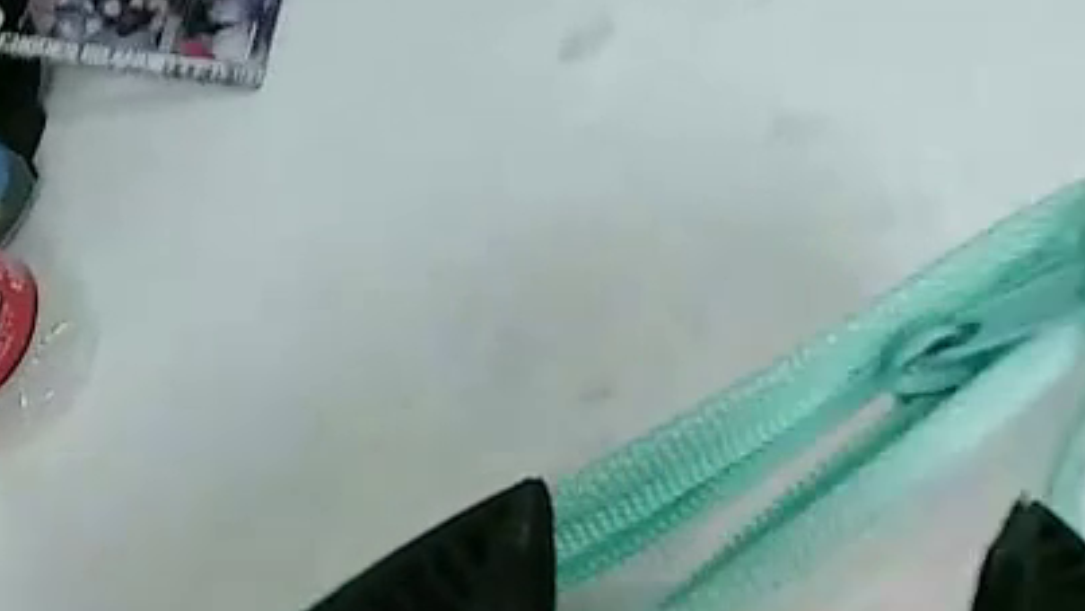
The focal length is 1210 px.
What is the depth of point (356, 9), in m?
0.499
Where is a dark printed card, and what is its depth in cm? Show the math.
Pixel: (95, 14)
Edge pixels: (27, 5), (270, 38)
Size in pixels = √((270 − 27)² + (38 − 5)²) = 245 px
Physical size ≈ 9.6 cm
Distance from the camera = focal length × physical size / size in pixels = 1210 × 9.6 / 245 = 47.4 cm
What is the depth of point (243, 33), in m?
0.502
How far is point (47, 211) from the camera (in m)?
0.497
